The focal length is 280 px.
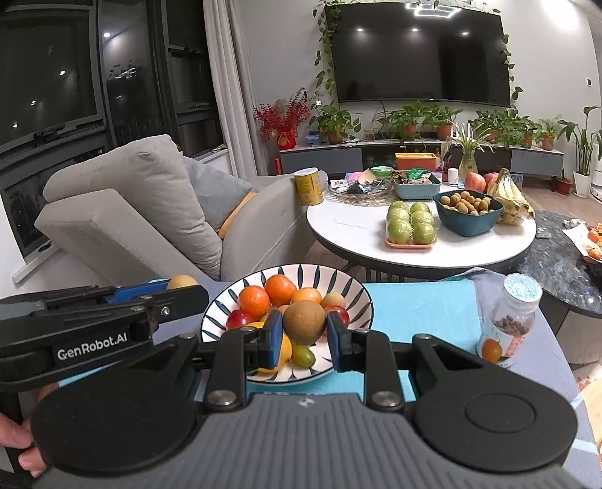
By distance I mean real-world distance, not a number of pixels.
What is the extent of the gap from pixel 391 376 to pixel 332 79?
2.499 metres

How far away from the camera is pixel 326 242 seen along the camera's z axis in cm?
73.5

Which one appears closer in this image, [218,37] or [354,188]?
[354,188]

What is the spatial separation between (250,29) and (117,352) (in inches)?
108.62

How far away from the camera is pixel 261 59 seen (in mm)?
2060

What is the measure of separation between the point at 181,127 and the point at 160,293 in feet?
6.258

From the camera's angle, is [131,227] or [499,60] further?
[499,60]

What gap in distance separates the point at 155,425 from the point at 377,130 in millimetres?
2449

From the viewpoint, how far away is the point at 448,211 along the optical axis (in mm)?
633

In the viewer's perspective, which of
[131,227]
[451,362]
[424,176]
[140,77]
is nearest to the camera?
[451,362]

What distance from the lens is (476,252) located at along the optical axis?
0.567 metres

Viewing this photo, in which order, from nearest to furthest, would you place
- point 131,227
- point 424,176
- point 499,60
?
point 131,227, point 424,176, point 499,60

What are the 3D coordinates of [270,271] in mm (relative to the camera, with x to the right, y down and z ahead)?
(-43, 29, 356)

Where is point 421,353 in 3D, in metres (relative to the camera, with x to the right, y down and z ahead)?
(0.036, 0.032, 0.076)

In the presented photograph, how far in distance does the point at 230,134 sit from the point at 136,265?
6.118ft

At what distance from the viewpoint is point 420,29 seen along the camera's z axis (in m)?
1.657

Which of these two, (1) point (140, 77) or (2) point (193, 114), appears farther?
(2) point (193, 114)

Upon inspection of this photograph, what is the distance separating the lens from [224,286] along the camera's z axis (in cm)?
39.5

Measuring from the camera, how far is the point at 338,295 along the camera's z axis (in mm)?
298

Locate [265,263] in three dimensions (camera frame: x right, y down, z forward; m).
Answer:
(-0.117, 0.044, 0.850)

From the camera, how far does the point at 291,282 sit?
324 millimetres

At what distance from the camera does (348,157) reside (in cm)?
218.7

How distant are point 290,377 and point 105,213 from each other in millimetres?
427
